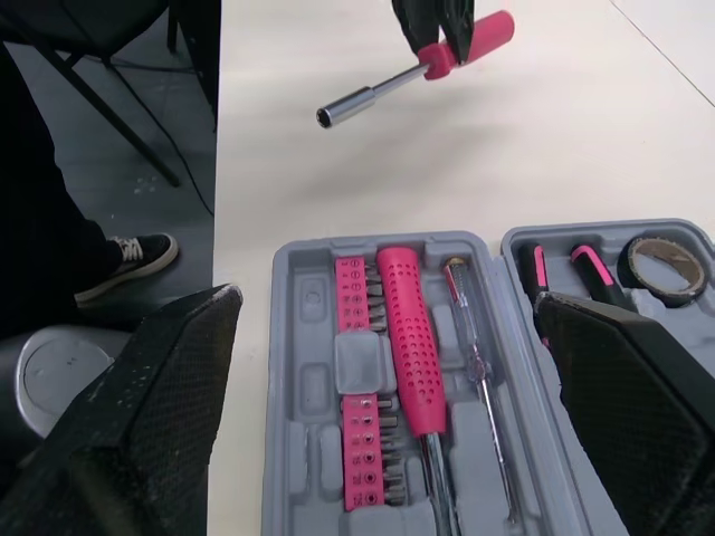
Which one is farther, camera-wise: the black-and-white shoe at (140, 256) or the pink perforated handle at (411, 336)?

the black-and-white shoe

